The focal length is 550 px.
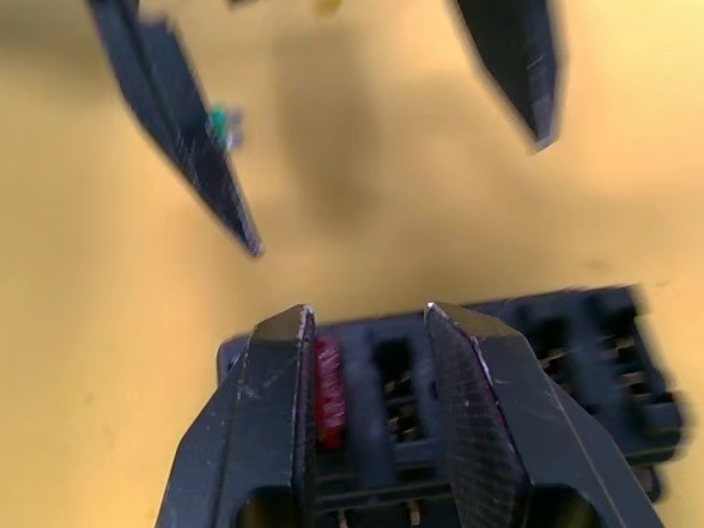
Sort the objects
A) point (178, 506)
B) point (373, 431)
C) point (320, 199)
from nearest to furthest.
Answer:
point (178, 506), point (373, 431), point (320, 199)

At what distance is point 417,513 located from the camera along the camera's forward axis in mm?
117

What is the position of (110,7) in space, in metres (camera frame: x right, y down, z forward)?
(-0.054, -0.057, 0.120)

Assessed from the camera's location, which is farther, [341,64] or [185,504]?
[341,64]

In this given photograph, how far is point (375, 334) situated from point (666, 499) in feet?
0.289

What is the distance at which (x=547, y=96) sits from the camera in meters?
0.141

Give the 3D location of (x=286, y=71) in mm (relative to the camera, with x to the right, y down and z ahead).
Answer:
(-24, -71, 203)

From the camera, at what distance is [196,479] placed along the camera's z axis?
60 mm

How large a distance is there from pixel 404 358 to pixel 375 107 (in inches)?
4.20

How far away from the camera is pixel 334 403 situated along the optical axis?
11.2 cm

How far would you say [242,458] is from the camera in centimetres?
6.1

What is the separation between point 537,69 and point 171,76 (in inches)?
3.46

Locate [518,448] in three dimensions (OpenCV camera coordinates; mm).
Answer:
(19, 21, 62)

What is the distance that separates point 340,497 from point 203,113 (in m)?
0.087

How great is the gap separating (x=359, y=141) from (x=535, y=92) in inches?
2.61

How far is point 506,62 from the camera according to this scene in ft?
0.481

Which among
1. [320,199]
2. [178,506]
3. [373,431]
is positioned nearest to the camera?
[178,506]

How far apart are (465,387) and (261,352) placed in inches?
1.14

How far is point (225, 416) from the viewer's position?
0.217 feet

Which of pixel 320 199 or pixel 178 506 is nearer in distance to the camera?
pixel 178 506

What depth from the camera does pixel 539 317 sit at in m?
0.130

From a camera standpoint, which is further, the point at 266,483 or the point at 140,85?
the point at 140,85

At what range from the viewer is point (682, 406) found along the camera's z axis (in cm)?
12.1
